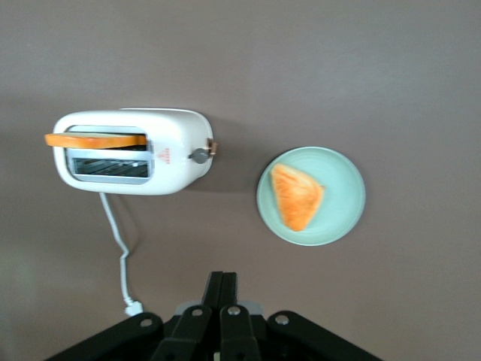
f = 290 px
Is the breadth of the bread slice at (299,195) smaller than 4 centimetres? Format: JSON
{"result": false}
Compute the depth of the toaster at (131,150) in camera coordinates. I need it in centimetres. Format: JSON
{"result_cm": 44.3}
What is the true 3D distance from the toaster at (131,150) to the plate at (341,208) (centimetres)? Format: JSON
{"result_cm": 39.7}
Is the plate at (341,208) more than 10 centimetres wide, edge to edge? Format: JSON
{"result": true}
